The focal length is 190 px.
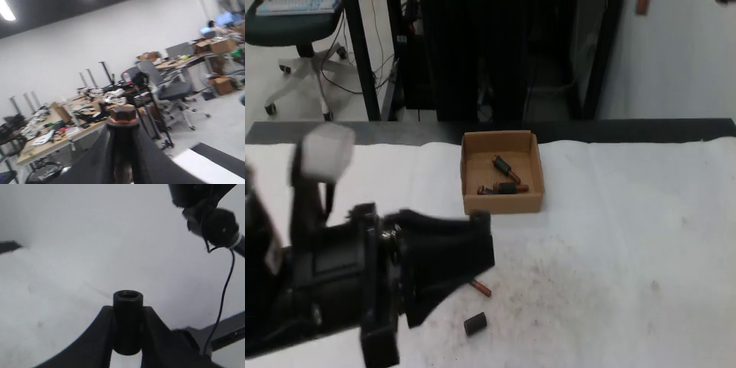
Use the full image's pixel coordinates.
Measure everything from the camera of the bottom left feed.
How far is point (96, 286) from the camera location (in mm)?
749

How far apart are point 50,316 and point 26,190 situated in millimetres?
470

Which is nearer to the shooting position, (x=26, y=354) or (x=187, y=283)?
(x=26, y=354)

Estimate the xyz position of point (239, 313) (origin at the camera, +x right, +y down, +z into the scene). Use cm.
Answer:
(40.4, 15.8, 66.1)

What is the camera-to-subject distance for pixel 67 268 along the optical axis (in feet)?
2.445

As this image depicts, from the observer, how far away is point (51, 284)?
628 mm

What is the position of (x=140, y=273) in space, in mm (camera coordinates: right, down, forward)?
(67, 21, 705)

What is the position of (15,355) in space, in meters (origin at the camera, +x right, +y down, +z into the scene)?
(-0.209, 0.169, 0.370)

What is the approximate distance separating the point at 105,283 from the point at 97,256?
0.354ft

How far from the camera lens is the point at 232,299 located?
661 millimetres

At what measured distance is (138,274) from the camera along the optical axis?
0.707 meters

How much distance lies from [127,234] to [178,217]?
0.586 ft

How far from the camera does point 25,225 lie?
0.730m

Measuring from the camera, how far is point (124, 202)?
2.091 feet

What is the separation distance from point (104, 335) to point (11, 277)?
1.857 ft

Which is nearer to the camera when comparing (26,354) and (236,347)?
(26,354)

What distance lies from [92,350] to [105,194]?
0.637 metres

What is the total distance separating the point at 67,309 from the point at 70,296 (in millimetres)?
67

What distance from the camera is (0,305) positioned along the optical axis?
45.1 centimetres

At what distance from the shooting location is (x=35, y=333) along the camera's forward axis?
1.436ft

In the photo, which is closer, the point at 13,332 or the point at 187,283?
the point at 13,332
